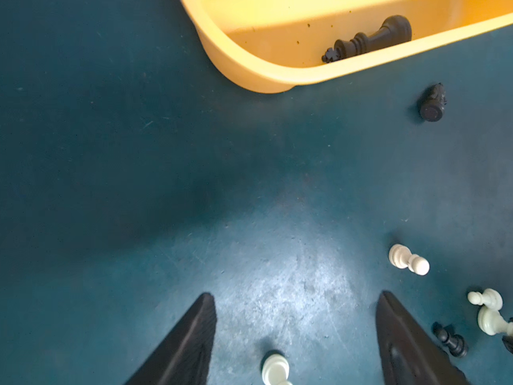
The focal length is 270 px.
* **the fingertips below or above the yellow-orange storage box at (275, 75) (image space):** below
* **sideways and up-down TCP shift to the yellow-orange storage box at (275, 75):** left: 1 centimeter; up: 7 centimeters
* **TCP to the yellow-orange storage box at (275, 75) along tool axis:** 5 centimeters
